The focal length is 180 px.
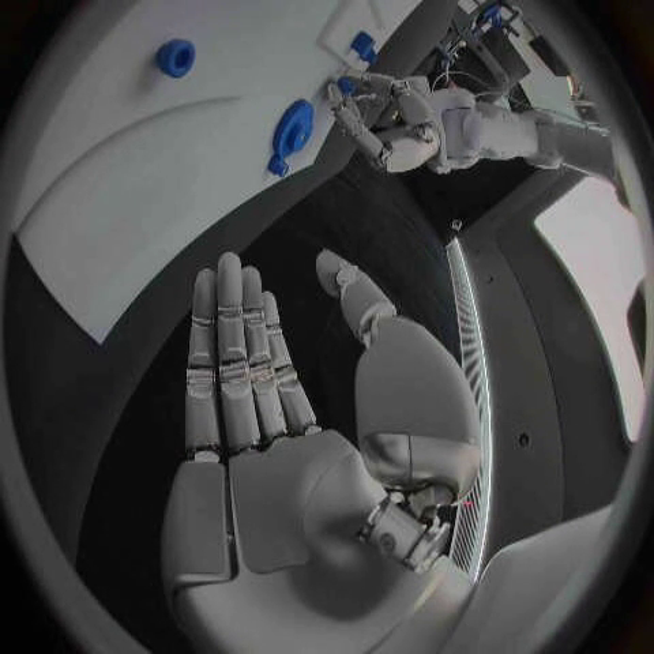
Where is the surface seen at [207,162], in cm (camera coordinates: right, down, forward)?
(-8.8, -9.9, 10.3)

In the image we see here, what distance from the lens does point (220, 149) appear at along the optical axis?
104 millimetres

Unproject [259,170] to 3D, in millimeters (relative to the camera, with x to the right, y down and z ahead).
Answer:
(-73, -143, 177)

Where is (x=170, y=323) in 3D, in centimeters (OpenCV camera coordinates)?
(-20.9, -0.2, 20.3)

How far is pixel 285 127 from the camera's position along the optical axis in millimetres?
144

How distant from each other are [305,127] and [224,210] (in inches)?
4.62

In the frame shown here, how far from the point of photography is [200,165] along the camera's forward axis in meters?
0.099

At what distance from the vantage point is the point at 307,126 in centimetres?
16.0

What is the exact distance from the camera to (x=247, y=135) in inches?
4.66

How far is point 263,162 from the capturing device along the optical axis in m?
0.172

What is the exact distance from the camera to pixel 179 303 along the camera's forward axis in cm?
20.2

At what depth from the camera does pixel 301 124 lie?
15.3 cm

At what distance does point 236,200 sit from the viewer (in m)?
0.177

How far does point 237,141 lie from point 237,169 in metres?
0.030
